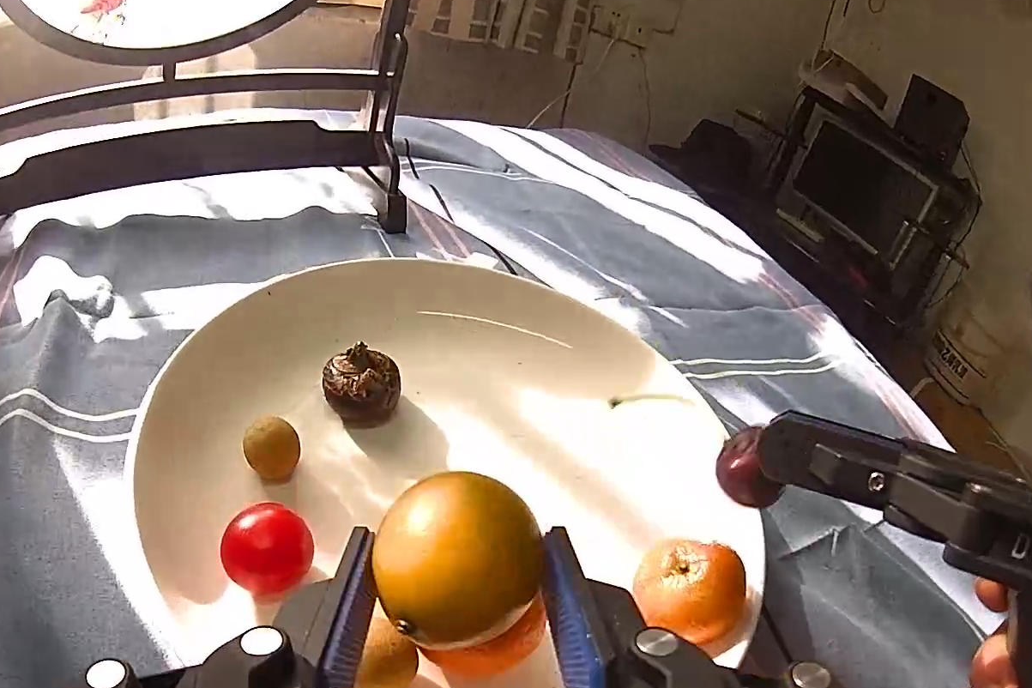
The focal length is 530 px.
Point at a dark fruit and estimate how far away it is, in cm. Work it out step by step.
Location: (361, 384)
Edges: (344, 351), (384, 422)
Size in pixels = √((384 - 344)² + (422 - 351)²) = 81 px
True size ≈ 3.5 cm
Depth = focal length × true size / size in pixels = 530 × 3.5 / 81 = 22.9 cm
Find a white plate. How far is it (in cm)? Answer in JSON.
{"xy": [550, 365], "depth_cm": 27.7}
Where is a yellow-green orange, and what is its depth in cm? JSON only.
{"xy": [457, 556], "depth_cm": 9.8}
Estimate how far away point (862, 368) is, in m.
0.394
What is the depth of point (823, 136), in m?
1.133
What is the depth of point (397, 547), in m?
0.101
